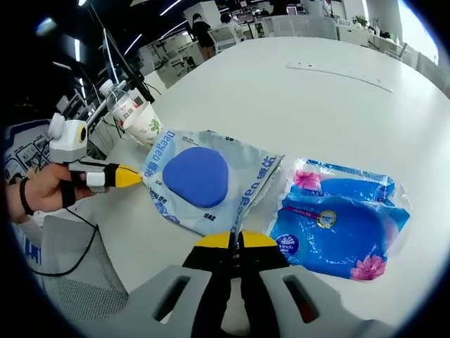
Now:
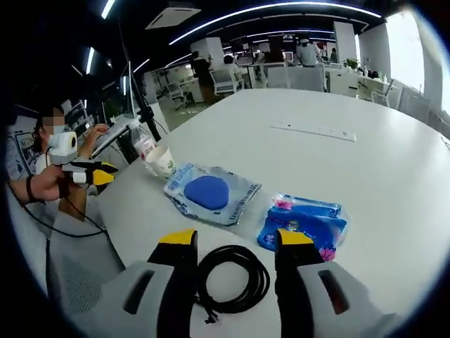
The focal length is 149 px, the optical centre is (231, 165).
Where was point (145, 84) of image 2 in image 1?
[142, 58]
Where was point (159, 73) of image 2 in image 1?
[155, 45]
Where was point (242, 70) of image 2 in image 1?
[243, 27]
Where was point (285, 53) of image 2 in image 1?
[288, 7]
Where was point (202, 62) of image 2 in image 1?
[201, 24]
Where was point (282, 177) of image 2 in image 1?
[314, 126]
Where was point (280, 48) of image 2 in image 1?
[281, 5]
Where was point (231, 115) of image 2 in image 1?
[234, 62]
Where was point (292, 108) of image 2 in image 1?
[306, 51]
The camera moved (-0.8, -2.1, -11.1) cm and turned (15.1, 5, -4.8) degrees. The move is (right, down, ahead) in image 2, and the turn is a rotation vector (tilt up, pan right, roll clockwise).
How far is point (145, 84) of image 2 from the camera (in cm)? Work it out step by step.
Match in image 1: (142, 58)
Lens distortion: too large to triangulate
Estimated depth: about 404.9 cm
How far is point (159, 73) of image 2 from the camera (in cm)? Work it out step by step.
Match in image 1: (155, 45)
Lens distortion: too large to triangulate
Estimated depth: about 417.0 cm
